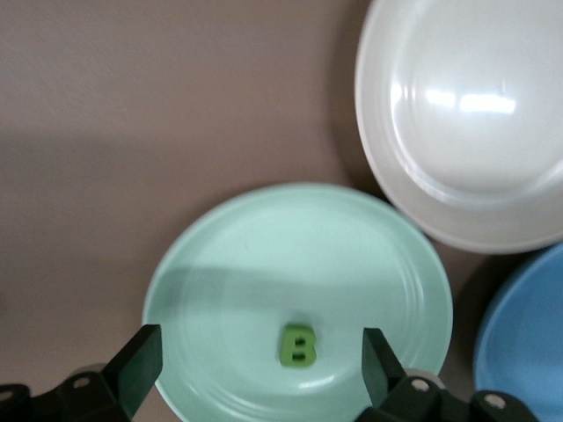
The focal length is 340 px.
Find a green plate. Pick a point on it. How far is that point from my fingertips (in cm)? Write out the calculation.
Where the fingertips would meet: pixel (262, 343), depth ≈ 16.4 cm
Green plate: pixel (319, 258), depth ≈ 22.6 cm
Forward = object depth − fingertip depth = 22.6 − 16.4 = 6.2 cm
Right of the fingertips ≈ 3.4 cm
Down from the fingertips ≈ -3.3 cm
Total distance = √(forward² + right² + down²) = √(6.2² + 3.4² + (-3.3)²) = 7.8 cm
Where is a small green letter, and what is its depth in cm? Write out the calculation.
Pixel: (297, 353)
Edge pixels: (298, 325), (298, 367)
Apparent size = 367 − 325 = 42 px
Physical size ≈ 2.9 cm
Distance from the camera = focal length × physical size / apparent size = 340 × 2.9 / 42 = 23.5 cm
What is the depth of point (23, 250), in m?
0.22
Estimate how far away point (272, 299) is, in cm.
23.1
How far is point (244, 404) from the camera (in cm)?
24.5
